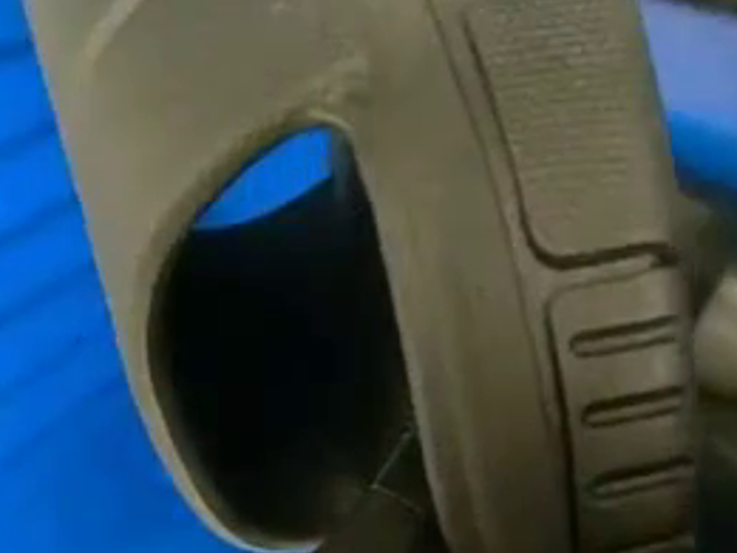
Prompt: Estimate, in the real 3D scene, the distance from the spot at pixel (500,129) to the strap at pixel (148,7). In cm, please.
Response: 3.4

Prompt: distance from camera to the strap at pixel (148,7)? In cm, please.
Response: 8.0

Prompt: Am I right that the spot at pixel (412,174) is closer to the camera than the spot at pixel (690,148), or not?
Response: Yes

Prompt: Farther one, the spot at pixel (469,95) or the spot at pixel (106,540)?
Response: spot at pixel (106,540)

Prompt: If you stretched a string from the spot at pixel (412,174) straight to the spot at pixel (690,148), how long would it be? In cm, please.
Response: 23.2

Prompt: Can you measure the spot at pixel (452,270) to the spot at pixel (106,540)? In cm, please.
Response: 42.6

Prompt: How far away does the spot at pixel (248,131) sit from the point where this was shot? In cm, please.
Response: 7.4

